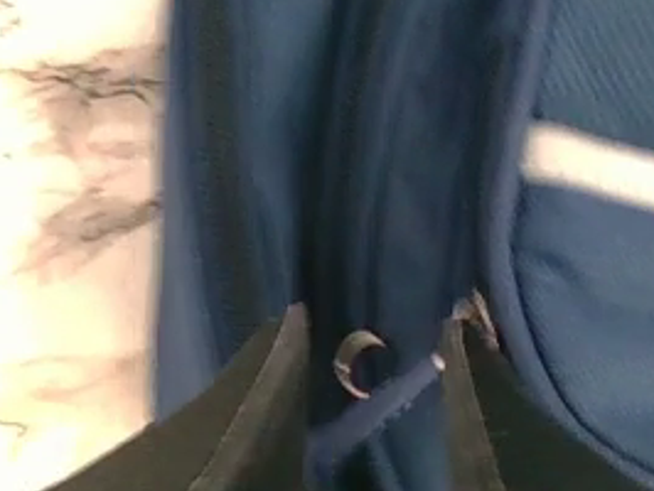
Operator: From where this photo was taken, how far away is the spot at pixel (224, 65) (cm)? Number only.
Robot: 18.0
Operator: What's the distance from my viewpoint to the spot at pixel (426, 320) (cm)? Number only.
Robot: 18.1
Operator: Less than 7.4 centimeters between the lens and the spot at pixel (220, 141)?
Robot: no
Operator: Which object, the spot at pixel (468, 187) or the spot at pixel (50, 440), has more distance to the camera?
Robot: spot at pixel (50, 440)
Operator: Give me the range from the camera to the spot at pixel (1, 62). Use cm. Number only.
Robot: 24.3
